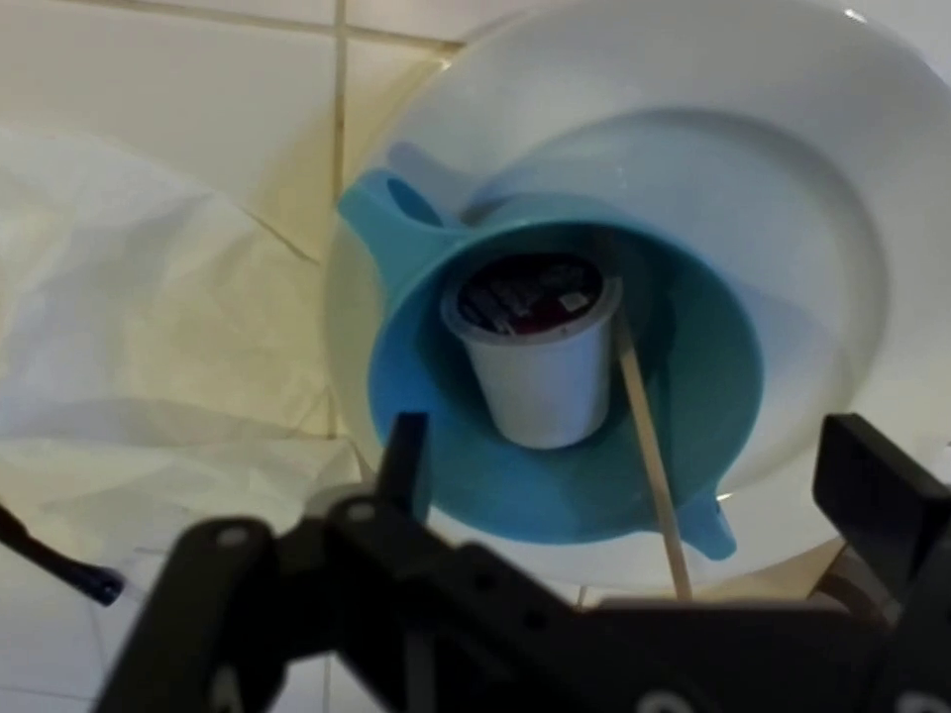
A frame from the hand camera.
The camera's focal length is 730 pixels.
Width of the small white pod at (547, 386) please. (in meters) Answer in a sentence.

A gripper closing on the small white pod at (547, 386) needs an opening of about 0.043 m.

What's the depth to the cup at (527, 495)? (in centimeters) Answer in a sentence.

The cup at (527, 495) has a depth from the camera of 20.9 cm.

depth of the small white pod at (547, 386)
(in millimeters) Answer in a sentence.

The small white pod at (547, 386) sits 195 mm from the camera.

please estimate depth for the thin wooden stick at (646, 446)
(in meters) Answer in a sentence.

Looking through the camera, the thin wooden stick at (646, 446) is about 0.197 m away.

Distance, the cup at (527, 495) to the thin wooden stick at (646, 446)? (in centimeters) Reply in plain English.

Straight-line distance, the cup at (527, 495) to the thin wooden stick at (646, 446): 3.7 cm.

